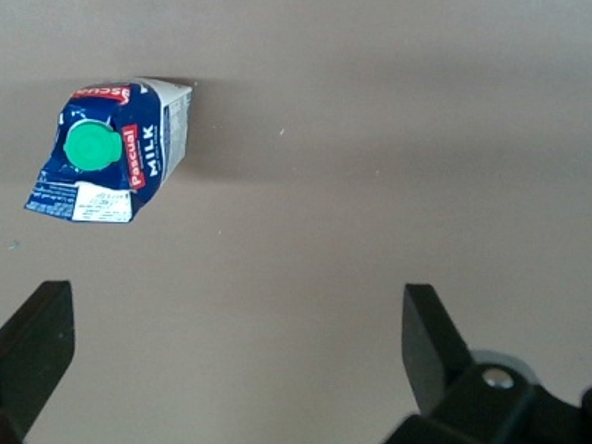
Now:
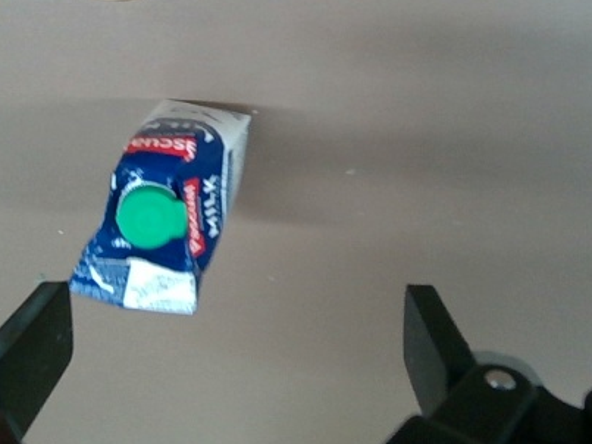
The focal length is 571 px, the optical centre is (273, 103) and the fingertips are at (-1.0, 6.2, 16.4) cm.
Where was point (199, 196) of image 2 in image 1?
[138, 140]
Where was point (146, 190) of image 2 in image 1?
[87, 125]
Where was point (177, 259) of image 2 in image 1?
[115, 180]
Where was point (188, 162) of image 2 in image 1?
[124, 105]
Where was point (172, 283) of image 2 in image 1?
[112, 199]
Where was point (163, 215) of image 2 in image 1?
[102, 144]
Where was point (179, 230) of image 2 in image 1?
[116, 155]
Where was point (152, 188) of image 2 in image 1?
[92, 124]
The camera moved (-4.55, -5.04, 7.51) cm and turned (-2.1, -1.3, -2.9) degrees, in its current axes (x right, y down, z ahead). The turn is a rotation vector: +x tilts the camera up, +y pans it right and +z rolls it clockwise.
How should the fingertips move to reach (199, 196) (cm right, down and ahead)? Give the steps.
Same point in image 1: (138, 140)
Lens distortion: small
Without the rotation = (138, 140) rotated by (2.1, 1.3, 2.9) degrees = (151, 112)
Parallax in y = 112 − 196 = -84 px
Pixels from centre = 112 − 103 = 9 px
Depth = (focal length × move down − pixels from centre × move ahead) / parallax = (571 × (-5.04) − 9 × 7.51) / (-84) = (-2877.84 − 67.59) / (-84) = -2945.43 / (-84) = 35.1 cm
Right of the camera = (x − centre x) × depth / focal length = (199 − 273) × 35.1 / 571 = -4.5 cm
Down from the camera = (y − centre y) × depth / focal length = (196 − 103) × 35.1 / 571 = 5.7 cm
From the fingertips = (right, down, depth) − fingertips = (-4.5, 5.7, 35.1) − (-1.0, 6.2, 16.4) = (-3.5, -0.5, 18.7) cm
Between the fingers? no
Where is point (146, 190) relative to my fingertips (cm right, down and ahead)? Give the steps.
Same point in image 1: (87, 125)
Lens distortion: small
Without the rotation = (87, 125) rotated by (2.1, 1.3, 2.9) degrees = (101, 95)
Parallax in y = 95 − 190 = -95 px
Pixels from centre = 95 − 103 = -8 px
Depth = (focal length × move down − pixels from centre × move ahead) / parallax = (571 × (-5.04) − (-8) × 7.51) / (-95) = (-2877.84 − (-60.08)) / (-95) = -2817.76 / (-95) = 29.7 cm
Right of the camera = (x − centre x) × depth / focal length = (146 − 273) × 29.7 / 571 = -6.6 cm
Down from the camera = (y − centre y) × depth / focal length = (190 − 103) × 29.7 / 571 = 4.5 cm
From the fingertips = (right, down, depth) − fingertips = (-6.6, 4.5, 29.7) − (-1.0, 6.2, 16.4) = (-5.6, -1.7, 13.3) cm
Between the fingers? no
